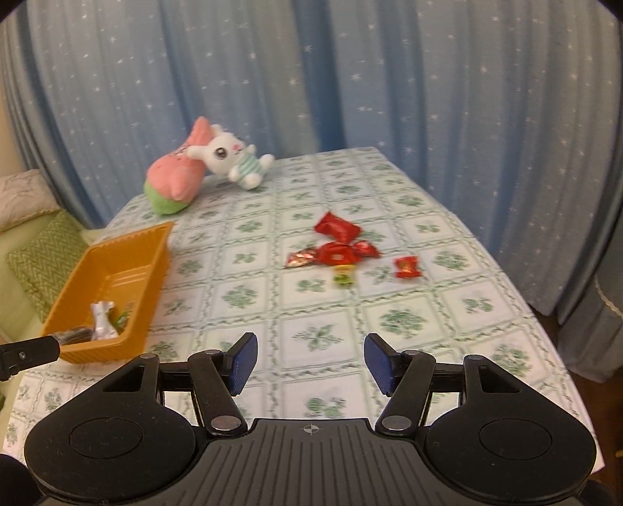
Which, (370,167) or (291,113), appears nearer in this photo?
(370,167)

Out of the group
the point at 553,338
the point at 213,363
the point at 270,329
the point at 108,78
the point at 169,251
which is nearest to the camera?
the point at 213,363

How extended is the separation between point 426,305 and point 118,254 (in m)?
0.54

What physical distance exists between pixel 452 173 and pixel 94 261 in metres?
1.02

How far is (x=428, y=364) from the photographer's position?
0.08 meters

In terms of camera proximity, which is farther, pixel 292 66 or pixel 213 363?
pixel 292 66

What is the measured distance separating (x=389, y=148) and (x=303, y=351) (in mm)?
749

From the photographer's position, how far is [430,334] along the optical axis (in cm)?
30.3

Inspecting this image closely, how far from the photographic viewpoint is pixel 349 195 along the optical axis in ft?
1.86

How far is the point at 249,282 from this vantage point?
1.370 feet

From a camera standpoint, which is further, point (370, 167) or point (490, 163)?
point (490, 163)

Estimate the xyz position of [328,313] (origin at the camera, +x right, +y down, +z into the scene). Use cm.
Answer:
(2.2, 5.4, 35.2)

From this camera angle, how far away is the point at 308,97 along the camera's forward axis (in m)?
0.71

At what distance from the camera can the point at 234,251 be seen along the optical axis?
1.572 feet

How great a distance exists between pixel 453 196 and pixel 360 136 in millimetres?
379

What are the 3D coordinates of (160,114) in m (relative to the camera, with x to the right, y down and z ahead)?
(-0.539, -0.558, 0.839)

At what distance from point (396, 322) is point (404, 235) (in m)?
0.18

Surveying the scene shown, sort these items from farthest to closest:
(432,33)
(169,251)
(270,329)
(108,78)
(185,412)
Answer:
(108,78) → (432,33) → (169,251) → (270,329) → (185,412)

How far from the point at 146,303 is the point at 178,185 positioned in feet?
1.00

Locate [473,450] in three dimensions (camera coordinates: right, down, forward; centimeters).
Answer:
(3.3, 3.6, 4.4)

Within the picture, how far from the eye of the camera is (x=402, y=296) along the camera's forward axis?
1.160 ft

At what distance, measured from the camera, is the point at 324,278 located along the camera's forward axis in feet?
1.31

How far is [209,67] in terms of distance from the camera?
0.71 meters
